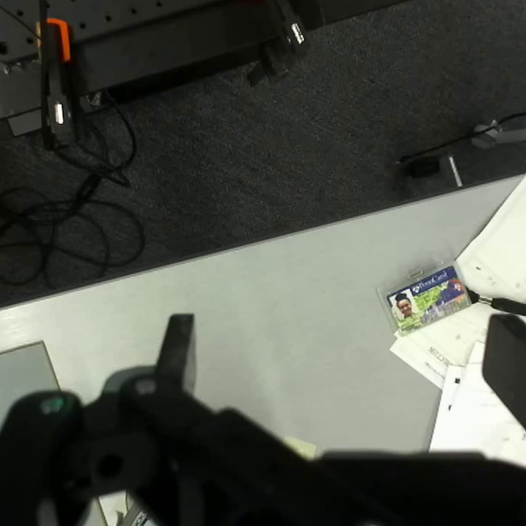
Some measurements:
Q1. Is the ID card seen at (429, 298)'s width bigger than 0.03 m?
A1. Yes.

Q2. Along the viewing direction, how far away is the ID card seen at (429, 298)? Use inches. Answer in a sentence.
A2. The ID card seen at (429, 298) sits 24.8 in from the camera.

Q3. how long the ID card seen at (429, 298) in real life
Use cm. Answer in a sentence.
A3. At its longest, the ID card seen at (429, 298) measures roughly 8.8 cm.

